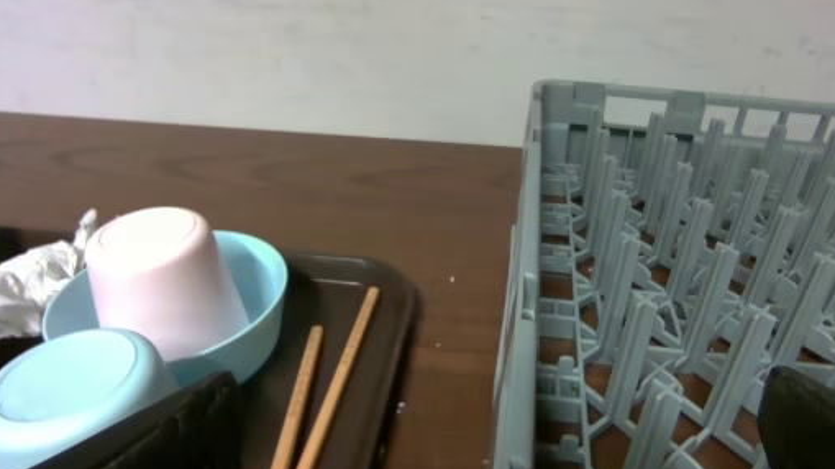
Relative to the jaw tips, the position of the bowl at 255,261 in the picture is higher.
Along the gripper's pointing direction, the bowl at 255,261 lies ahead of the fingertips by 0.221 metres.
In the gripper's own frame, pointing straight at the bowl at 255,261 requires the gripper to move down.
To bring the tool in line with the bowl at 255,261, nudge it left.
